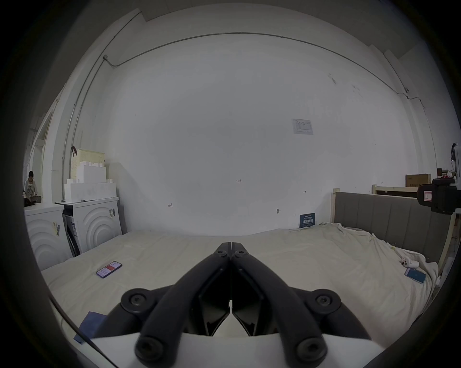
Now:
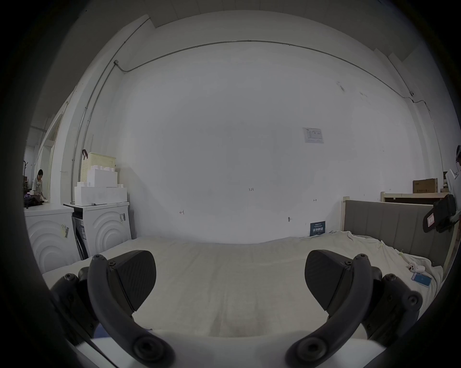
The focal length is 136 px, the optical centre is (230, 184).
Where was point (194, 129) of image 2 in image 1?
[182, 121]
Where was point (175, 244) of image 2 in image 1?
[164, 238]
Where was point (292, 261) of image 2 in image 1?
[279, 253]
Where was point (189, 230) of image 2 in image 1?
[178, 223]
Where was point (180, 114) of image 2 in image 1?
[168, 107]
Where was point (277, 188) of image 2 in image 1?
[265, 179]
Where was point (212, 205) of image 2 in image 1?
[200, 197]
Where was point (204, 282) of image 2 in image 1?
hidden
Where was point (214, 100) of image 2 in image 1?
[202, 92]
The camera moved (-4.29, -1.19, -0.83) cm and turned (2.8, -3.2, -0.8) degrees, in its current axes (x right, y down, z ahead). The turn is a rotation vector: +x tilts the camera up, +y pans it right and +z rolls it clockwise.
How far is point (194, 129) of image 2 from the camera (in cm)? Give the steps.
In image 1: (182, 121)
Lens distortion: too large to triangulate
Depth ≈ 124.2 cm
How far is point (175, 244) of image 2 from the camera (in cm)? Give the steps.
In image 1: (164, 238)
Lens distortion: too large to triangulate
Depth ≈ 102.7 cm
